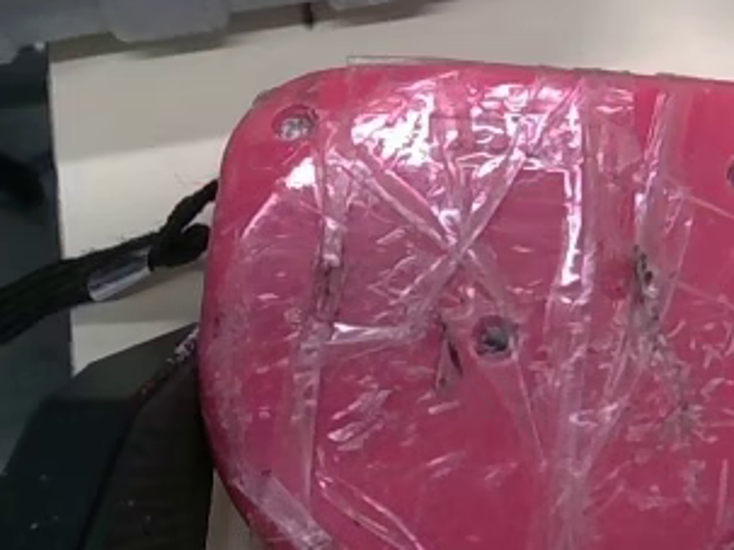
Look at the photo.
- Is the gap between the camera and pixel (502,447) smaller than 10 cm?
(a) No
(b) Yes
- b
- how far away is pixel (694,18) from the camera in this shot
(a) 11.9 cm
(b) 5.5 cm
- a
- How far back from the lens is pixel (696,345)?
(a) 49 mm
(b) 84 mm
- b
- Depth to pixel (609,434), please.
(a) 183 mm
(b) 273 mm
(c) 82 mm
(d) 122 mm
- c
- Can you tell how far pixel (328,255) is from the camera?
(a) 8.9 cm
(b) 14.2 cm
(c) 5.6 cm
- a
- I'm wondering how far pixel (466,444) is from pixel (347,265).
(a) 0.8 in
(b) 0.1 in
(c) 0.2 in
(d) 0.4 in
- a
